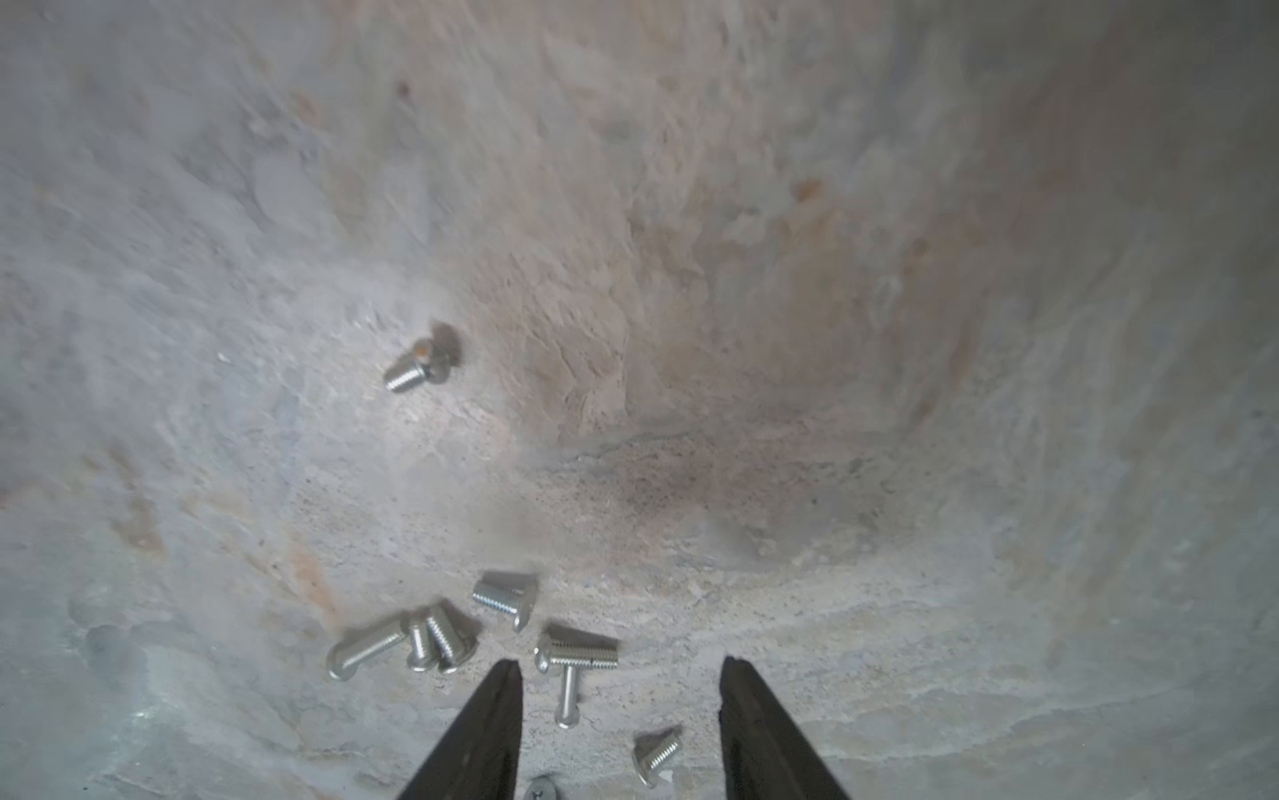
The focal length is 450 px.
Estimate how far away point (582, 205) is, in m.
0.087
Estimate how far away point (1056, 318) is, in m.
0.097
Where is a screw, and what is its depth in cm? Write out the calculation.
Pixel: (348, 654)
Edges: (328, 672), (401, 620)
Apparent size = √((401 - 328)² + (672 - 620)²) = 90 px
True size ≈ 2.4 cm
Depth = focal length × true size / apparent size = 450 × 2.4 / 90 = 12.0 cm
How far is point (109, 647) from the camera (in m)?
0.130
